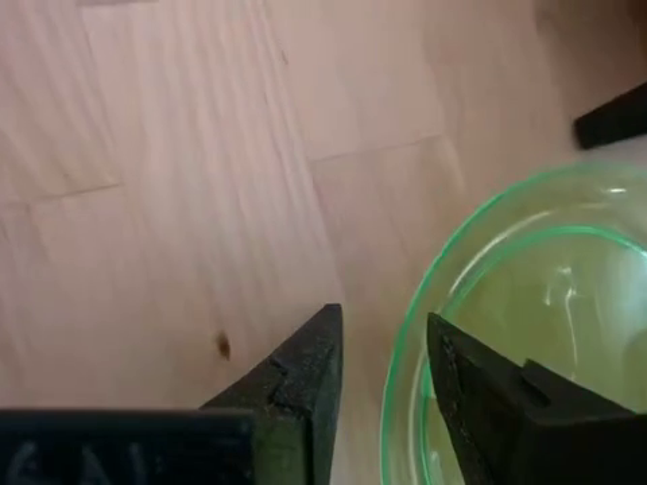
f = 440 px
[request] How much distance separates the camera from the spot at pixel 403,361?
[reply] 11.8 cm.
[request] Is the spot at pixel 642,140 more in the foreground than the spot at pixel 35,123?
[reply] No.
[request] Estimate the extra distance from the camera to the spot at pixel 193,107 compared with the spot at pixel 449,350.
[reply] 2.7 cm.
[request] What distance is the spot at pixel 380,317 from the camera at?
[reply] 11.9 cm.
